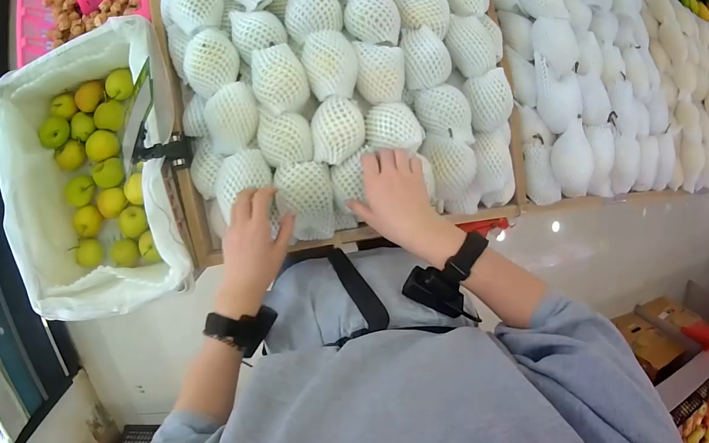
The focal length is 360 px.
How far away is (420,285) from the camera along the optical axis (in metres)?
0.379

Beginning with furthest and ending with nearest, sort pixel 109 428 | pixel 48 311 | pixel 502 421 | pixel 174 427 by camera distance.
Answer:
1. pixel 109 428
2. pixel 48 311
3. pixel 174 427
4. pixel 502 421

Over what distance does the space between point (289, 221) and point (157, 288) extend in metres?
0.233

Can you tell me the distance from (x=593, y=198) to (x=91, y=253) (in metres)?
1.074

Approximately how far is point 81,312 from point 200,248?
23.5cm

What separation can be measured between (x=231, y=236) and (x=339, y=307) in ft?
0.492

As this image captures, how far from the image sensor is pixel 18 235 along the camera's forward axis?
1.333 ft

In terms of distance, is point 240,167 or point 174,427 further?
point 240,167

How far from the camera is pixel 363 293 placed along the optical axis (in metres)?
0.393

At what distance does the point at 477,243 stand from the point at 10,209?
0.688 m

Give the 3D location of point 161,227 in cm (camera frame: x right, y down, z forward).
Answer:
(-26.7, 0.2, 45.6)

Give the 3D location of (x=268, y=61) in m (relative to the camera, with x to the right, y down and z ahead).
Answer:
(-0.104, -0.215, 0.437)

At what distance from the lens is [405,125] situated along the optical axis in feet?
1.544

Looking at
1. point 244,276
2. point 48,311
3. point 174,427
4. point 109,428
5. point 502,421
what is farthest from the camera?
point 109,428

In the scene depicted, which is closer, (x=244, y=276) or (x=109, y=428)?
(x=244, y=276)

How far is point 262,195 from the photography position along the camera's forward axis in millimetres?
411

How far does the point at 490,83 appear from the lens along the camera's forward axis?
1.629 ft

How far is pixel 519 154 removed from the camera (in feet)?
1.978

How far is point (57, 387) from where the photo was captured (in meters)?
0.926

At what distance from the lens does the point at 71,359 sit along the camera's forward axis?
1.074 meters

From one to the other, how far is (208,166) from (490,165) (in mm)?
419

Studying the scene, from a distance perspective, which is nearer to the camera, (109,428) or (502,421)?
(502,421)

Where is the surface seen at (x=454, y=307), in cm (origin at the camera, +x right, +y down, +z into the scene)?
(11.2, 9.1, 38.3)
